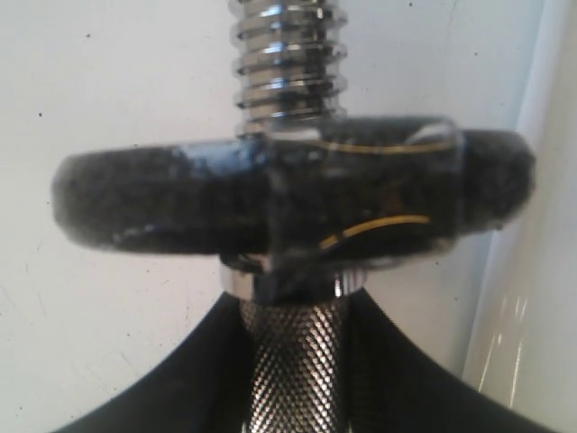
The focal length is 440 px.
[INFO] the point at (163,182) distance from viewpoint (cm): 7.2
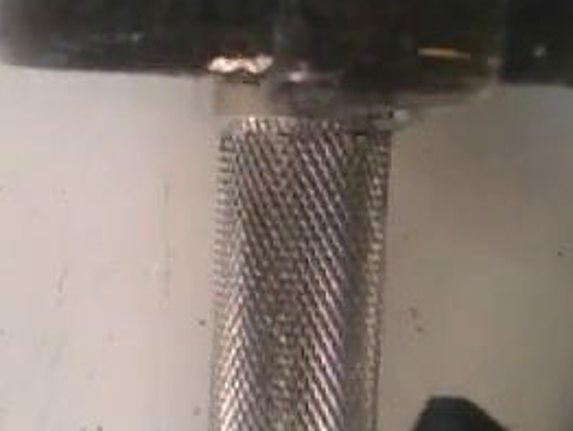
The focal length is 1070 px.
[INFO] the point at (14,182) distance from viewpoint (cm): 21.2
